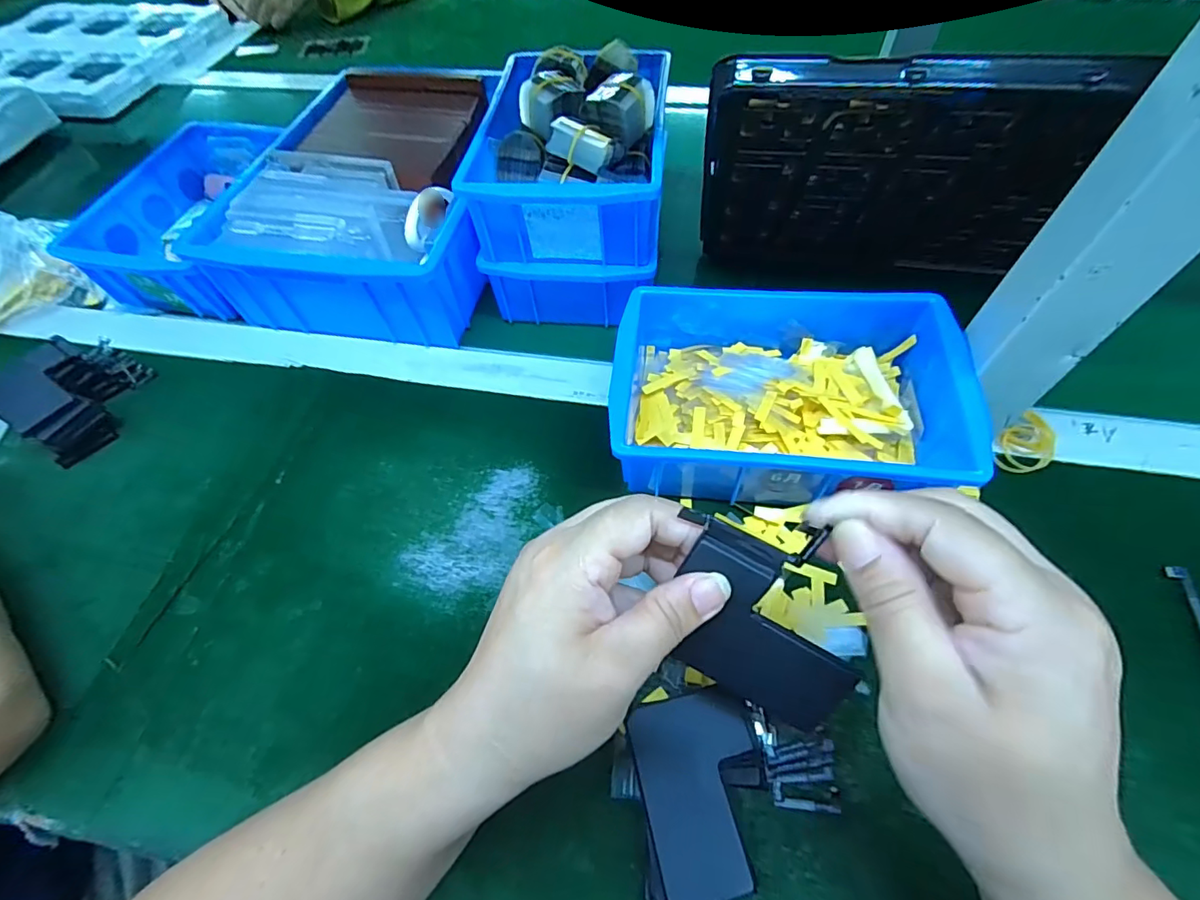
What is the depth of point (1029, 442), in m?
0.332
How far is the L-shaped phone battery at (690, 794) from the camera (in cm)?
23.0
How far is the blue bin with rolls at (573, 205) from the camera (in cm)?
38.3
